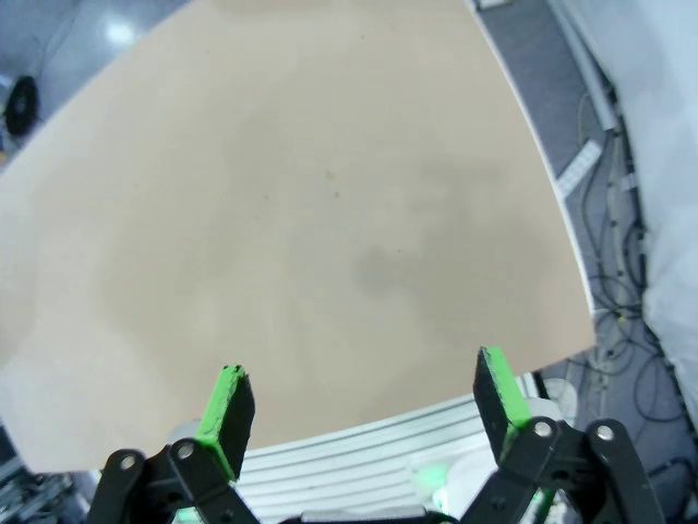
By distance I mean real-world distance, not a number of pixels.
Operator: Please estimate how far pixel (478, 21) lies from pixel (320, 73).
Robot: About 19.2 centimeters.
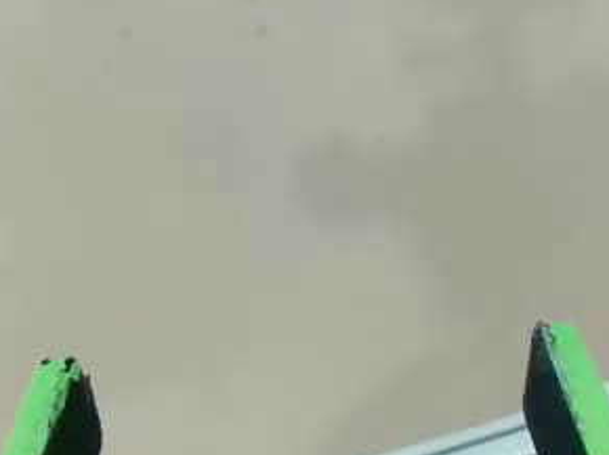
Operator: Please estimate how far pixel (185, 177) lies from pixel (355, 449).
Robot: About 19.7 centimeters.
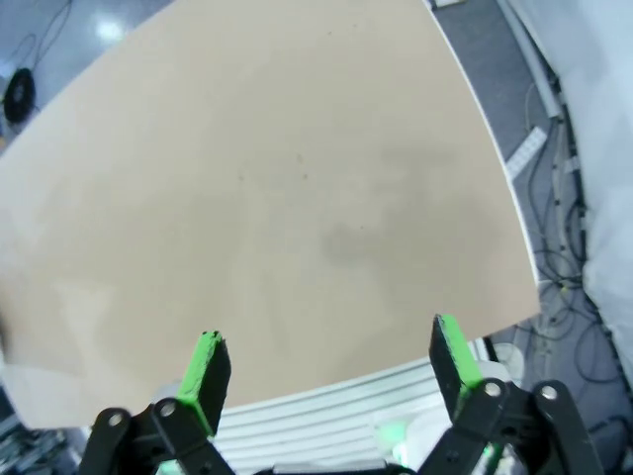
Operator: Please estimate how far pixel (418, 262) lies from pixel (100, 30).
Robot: About 190.9 centimeters.
